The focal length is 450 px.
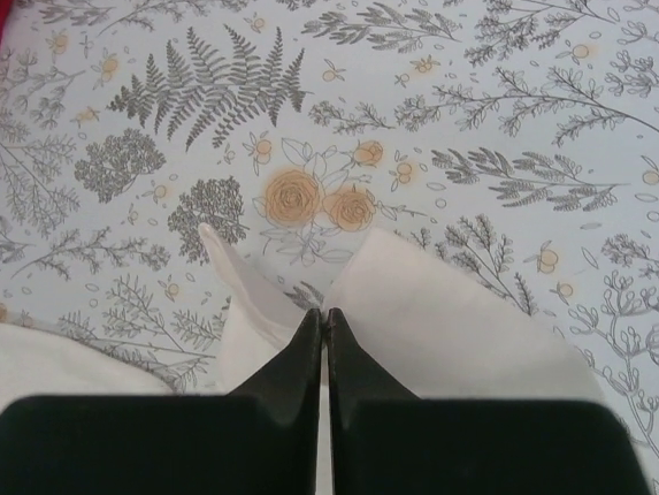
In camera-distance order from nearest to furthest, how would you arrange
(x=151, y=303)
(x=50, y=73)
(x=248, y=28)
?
(x=151, y=303)
(x=248, y=28)
(x=50, y=73)

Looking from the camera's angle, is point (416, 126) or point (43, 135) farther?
point (43, 135)

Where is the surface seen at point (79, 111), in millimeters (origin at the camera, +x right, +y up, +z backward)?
(-196, 107, -354)

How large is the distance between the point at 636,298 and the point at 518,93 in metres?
0.139

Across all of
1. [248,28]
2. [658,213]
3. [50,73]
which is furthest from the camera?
[50,73]

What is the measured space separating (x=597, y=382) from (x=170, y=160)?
11.98 inches

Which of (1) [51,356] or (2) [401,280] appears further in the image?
(1) [51,356]

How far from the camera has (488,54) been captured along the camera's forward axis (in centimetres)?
29.4

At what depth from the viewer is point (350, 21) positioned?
321 millimetres

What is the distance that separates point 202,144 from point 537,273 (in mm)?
237

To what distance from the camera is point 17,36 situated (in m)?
0.386

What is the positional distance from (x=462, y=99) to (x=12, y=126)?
1.152 feet

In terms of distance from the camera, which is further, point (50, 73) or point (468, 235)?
point (50, 73)

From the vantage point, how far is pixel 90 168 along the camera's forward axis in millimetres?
340

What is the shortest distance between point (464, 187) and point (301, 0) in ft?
0.606

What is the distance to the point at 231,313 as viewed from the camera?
0.943 ft

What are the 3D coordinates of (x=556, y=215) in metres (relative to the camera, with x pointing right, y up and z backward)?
(0.132, 0.018, -0.263)

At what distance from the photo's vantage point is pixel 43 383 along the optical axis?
30.8cm

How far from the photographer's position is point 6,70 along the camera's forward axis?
0.380m

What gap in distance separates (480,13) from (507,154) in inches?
4.02

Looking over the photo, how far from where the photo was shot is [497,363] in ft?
0.800

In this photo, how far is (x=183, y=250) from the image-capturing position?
1.011ft

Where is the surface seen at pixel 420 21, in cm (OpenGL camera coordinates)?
(6.2, 15.3, -31.0)
